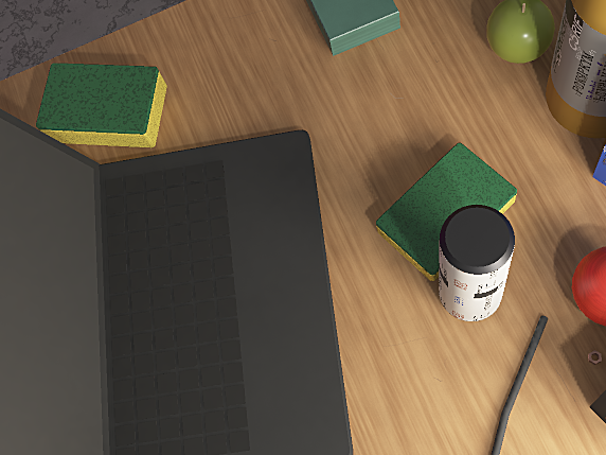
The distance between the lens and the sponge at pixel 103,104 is 0.818 m.
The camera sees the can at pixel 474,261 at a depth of 0.608 m.
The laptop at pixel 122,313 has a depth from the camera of 0.763 m.
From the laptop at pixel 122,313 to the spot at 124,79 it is 0.223 m.
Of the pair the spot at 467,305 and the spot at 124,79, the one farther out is the spot at 124,79.
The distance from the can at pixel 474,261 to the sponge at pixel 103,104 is 0.396 m.
